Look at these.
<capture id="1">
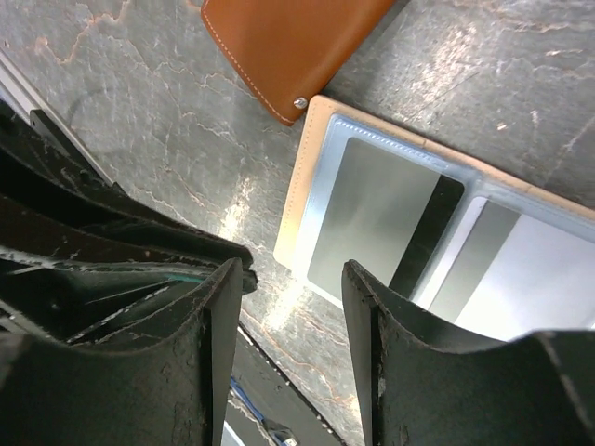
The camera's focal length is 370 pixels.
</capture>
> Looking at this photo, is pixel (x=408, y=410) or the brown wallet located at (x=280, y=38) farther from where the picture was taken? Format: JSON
{"value": "brown wallet located at (x=280, y=38)"}
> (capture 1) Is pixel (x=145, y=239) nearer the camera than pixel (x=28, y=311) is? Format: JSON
{"value": false}
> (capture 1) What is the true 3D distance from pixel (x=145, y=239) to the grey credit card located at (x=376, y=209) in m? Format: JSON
{"value_m": 0.104}
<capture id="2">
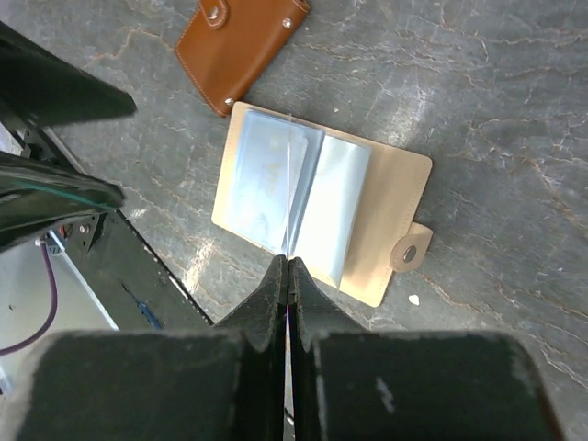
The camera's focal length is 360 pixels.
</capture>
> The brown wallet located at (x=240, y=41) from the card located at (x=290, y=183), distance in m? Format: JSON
{"value_m": 0.112}
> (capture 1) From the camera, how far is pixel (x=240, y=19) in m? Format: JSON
{"value_m": 0.176}
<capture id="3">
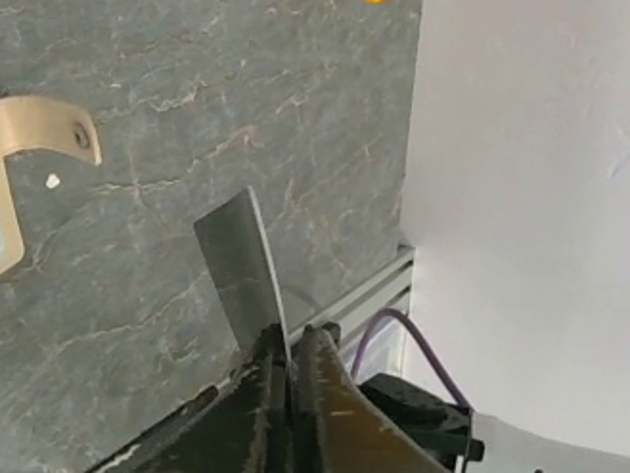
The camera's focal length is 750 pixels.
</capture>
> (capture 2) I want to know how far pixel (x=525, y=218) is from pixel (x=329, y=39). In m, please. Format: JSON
{"value_m": 0.167}
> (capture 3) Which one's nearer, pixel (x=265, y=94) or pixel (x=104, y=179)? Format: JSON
{"value": "pixel (x=104, y=179)"}
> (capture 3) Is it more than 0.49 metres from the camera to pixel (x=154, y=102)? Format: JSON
{"value": false}
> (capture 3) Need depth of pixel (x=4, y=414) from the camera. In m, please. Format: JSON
{"value_m": 0.313}
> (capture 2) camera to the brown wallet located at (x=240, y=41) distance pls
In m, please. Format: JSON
{"value_m": 0.265}
